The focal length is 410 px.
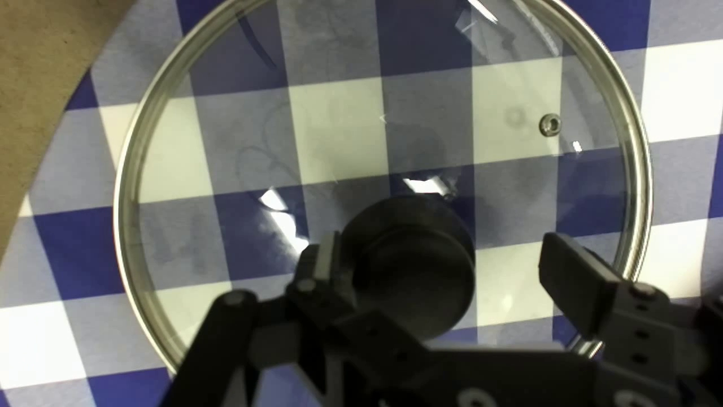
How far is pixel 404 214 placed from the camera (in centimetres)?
15.9

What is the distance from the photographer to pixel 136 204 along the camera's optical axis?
0.618ft

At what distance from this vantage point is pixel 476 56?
0.18m

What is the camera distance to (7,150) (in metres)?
0.87

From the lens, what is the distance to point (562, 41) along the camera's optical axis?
7.08 inches

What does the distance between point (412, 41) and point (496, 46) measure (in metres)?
0.04

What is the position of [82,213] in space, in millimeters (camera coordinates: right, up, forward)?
(-128, -4, 189)

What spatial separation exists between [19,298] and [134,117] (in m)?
0.11

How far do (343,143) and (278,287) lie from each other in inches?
3.12

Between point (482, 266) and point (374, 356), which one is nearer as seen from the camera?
point (374, 356)

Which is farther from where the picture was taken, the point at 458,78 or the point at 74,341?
the point at 74,341

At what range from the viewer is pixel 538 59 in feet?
0.60

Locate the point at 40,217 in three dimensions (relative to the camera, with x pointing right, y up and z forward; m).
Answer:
(-0.146, -0.005, 0.188)

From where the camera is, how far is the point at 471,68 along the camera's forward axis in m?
0.18

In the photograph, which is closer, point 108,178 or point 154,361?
point 108,178

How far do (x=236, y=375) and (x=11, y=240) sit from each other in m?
0.17

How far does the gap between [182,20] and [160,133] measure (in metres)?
0.05

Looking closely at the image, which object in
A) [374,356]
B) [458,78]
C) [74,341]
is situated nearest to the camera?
[374,356]

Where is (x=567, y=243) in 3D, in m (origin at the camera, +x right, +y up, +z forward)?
(0.072, -0.014, 0.147)

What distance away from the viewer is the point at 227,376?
0.282 feet

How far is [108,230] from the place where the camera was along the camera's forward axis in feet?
0.63

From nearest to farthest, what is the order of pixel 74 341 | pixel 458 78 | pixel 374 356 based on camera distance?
pixel 374 356, pixel 458 78, pixel 74 341

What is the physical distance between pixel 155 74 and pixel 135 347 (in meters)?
0.14
